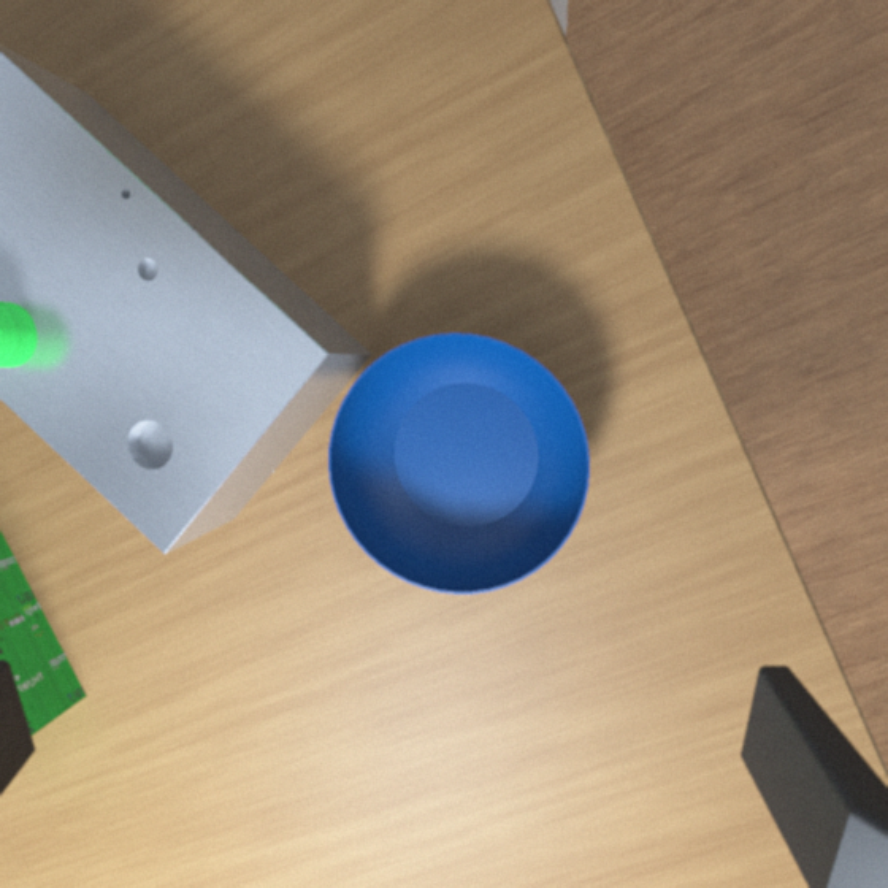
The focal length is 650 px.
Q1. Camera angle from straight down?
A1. Approximately 12 degrees.

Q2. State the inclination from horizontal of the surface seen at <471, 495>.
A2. Approximately 0 degrees.

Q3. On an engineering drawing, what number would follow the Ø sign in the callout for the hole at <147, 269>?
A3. Approximately 9 mm.

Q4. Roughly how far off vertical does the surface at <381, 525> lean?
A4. Approximately 34 degrees.

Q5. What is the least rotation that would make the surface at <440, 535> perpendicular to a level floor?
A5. Approximately 51 degrees.

